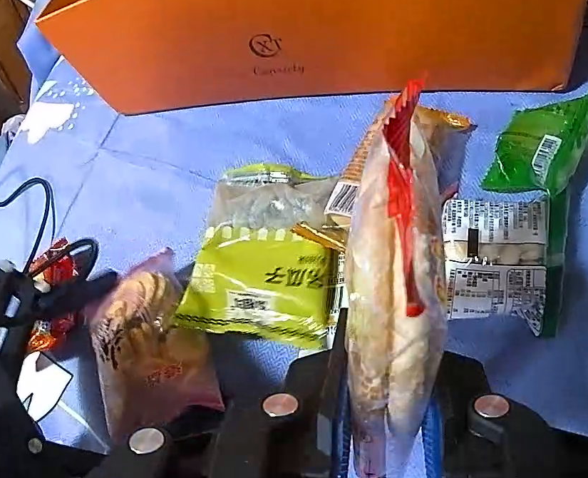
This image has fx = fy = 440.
Depth reading at point [472, 382] in inches? Roughly is fine. Number only.
3
which of point [496, 355] and point [291, 33] does the camera see from farther away
point [291, 33]
Given 7 in, is point [88, 314] nearer the camera than that? Answer yes or no.
no
Please determine how far apart point [508, 96] and point [472, 382] are. Answer in inches. Roughly is fine. Number only.
8
Tell me how far into the scene point [308, 135] sits, measured from the camera. Answer in inches. Roughly is fine. Number only.
10
Which of point [508, 96] and point [137, 260] is at the front, depth-wise?
point [508, 96]
How much is the distance from point [88, 314] to point [308, 135] in inches? Roughly is fine. Number only.
7
